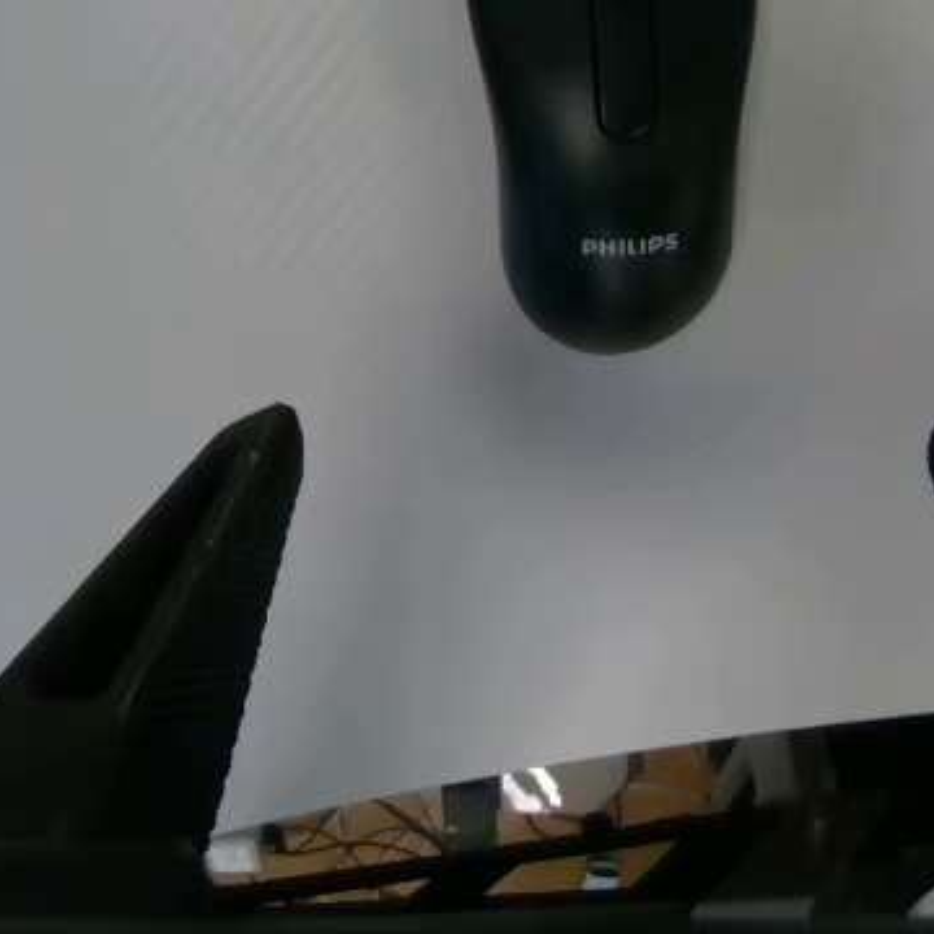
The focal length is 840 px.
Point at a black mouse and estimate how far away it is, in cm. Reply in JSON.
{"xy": [613, 73], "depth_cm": 16.4}
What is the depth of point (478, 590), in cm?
26.5
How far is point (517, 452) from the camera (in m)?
0.242
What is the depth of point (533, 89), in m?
0.168
